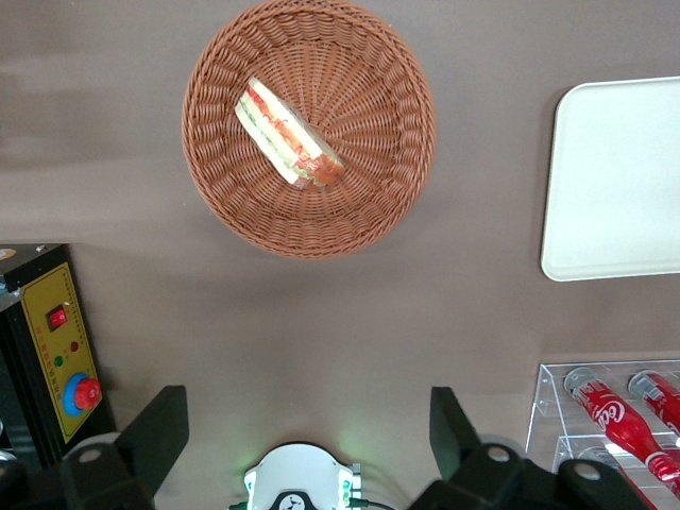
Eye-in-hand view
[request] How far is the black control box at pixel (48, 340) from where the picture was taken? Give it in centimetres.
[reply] 52.3 centimetres
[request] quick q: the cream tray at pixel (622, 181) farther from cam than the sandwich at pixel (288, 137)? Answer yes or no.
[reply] Yes
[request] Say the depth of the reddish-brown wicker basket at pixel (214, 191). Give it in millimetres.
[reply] 506 millimetres
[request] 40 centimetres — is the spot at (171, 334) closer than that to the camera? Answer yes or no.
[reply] No
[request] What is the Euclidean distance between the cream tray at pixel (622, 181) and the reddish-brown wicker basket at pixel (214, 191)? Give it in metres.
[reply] 0.539 metres
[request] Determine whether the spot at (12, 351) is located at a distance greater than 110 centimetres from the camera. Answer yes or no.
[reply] No
